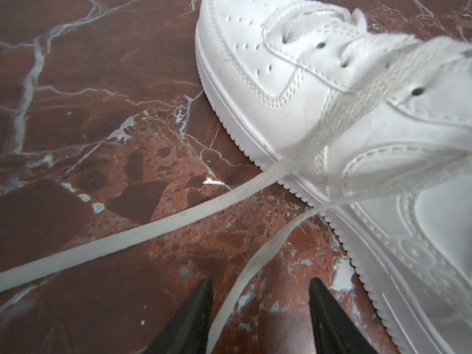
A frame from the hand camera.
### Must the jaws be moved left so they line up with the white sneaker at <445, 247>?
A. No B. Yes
A

